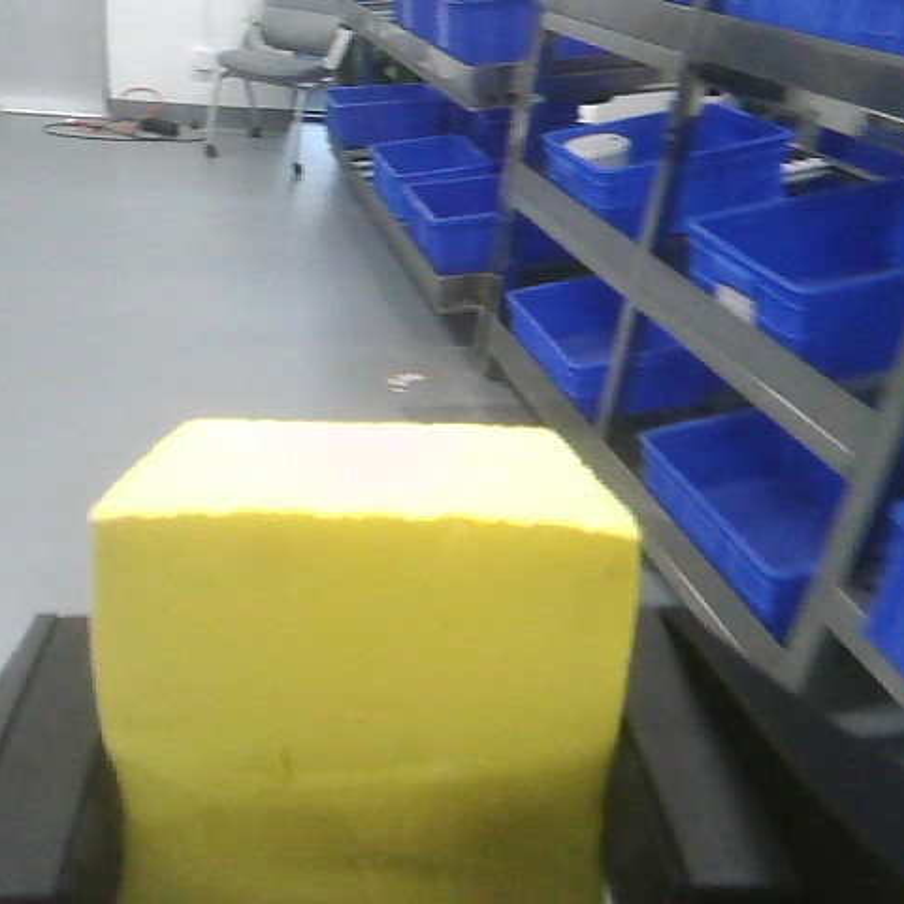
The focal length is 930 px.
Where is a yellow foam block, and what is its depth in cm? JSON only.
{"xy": [370, 661], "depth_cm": 8.2}
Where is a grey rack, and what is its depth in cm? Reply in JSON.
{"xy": [646, 245], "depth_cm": 174.1}
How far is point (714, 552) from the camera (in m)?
1.533
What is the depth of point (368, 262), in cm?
309.1
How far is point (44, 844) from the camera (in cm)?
7.4
